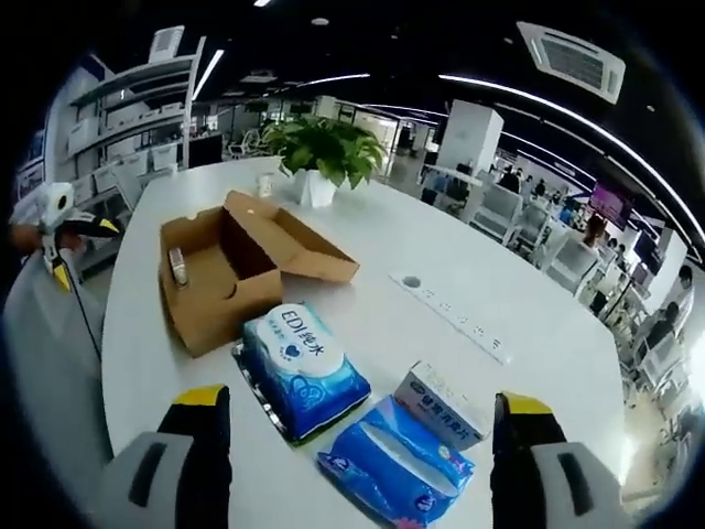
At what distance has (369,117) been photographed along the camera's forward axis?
511.1 cm

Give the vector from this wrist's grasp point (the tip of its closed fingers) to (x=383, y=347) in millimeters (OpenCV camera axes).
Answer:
(20, 36, 204)

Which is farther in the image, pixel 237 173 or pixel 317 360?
pixel 237 173

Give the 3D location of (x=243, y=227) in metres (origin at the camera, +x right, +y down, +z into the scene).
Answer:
(-0.204, -0.099, 0.355)

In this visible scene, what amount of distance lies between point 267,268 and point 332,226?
0.34 m

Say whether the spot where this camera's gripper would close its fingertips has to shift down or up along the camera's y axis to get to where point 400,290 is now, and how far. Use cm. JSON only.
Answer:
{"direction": "up", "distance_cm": 4.5}

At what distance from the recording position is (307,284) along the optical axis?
410 millimetres

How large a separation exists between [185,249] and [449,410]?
551 millimetres

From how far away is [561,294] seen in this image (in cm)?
60.9

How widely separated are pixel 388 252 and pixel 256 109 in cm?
691.0

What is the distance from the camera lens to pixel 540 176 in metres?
4.39

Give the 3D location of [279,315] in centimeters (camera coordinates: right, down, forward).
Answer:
(-9.8, 3.6, 25.9)

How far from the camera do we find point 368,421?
0.19 metres

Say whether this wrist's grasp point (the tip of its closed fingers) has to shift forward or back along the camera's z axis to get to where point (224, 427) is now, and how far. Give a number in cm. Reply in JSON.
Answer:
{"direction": "back", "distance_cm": 5.6}

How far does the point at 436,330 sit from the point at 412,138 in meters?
6.42

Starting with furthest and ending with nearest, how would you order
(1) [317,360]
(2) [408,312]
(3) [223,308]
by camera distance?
(2) [408,312]
(3) [223,308]
(1) [317,360]

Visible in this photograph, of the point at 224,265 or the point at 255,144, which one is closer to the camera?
the point at 224,265

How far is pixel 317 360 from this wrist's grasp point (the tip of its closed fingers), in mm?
106

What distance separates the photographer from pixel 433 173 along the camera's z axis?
415.6cm

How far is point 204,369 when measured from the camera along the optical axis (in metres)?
0.24

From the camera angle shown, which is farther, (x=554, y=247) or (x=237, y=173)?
(x=554, y=247)

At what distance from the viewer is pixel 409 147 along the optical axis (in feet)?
17.69

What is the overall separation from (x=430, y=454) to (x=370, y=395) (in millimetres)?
118

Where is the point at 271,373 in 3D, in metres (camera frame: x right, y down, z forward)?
(-0.093, 0.090, 0.213)

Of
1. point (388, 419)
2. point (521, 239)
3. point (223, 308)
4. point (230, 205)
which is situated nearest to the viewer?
point (388, 419)

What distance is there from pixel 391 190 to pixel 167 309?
1.08 metres

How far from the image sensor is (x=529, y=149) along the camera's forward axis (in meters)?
4.30
